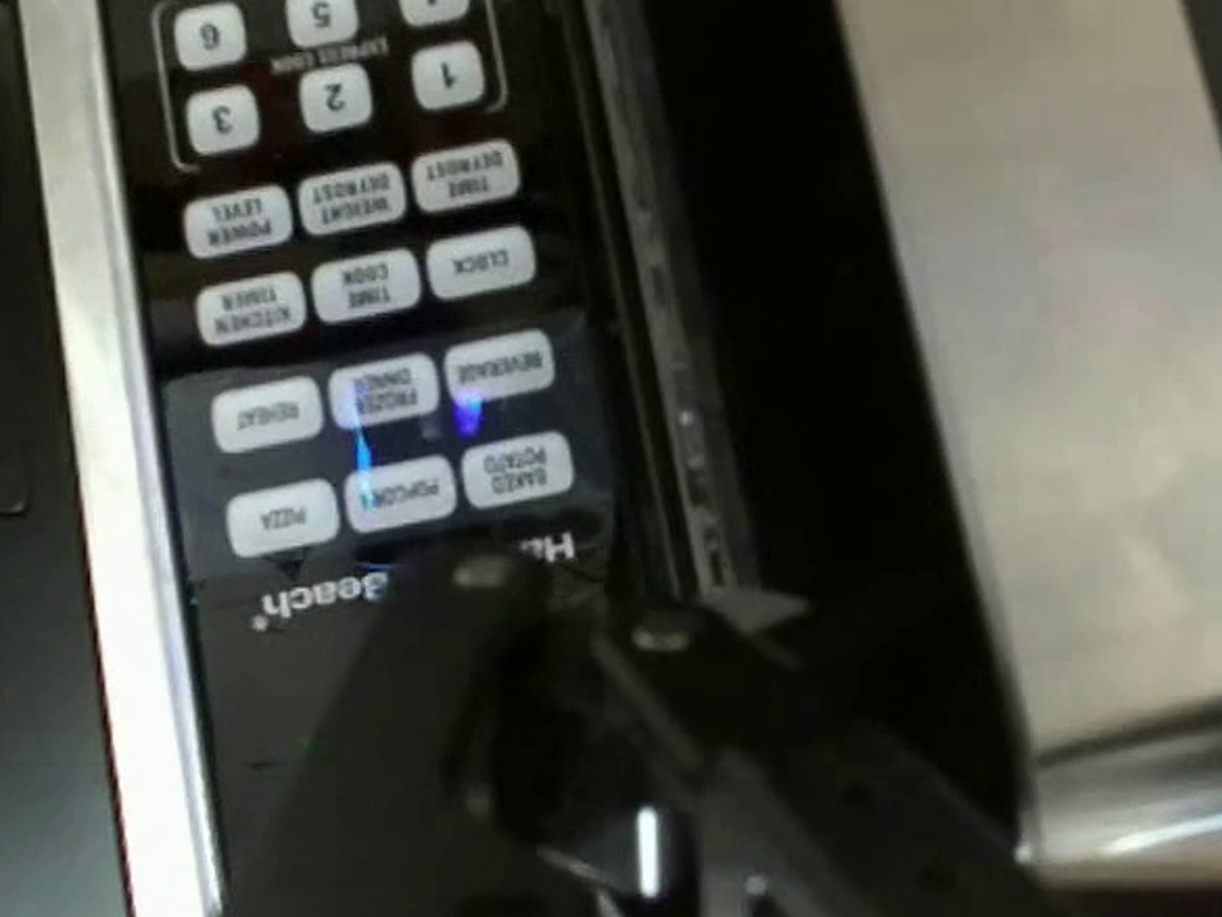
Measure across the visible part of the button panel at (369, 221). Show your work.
True span ≈ 7.5 cm
Edge pixels: (134, 256), (588, 190)
Span in pixels = √((588 − 134)² + (256 − 190)²) = 459 px
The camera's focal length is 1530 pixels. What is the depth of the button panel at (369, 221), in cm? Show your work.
Depth = focal length × true span ÷ span in pixels = 1530 × 7.5 ÷ 459 = 25.0 cm
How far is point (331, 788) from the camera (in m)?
0.10
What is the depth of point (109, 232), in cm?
25.2
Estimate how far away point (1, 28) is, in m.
0.40
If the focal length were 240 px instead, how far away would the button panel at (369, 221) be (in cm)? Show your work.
Depth = focal length × true span ÷ span in pixels = 240 × 7.5 ÷ 459 = 3.9 cm
